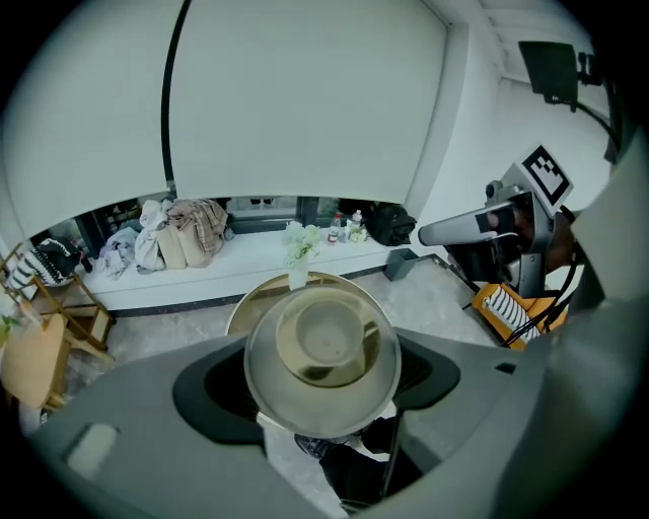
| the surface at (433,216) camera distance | 1.289 meters |
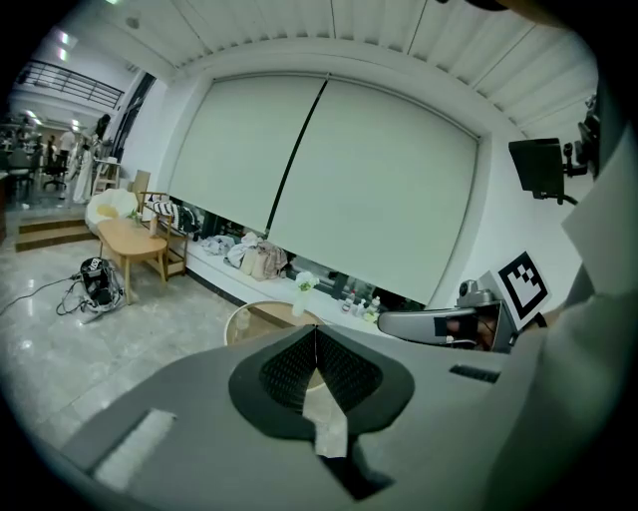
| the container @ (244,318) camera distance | 0.652 meters |
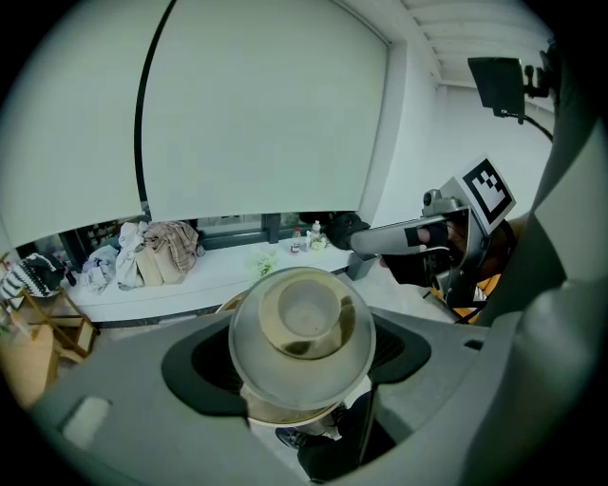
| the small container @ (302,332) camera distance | 0.075 meters |
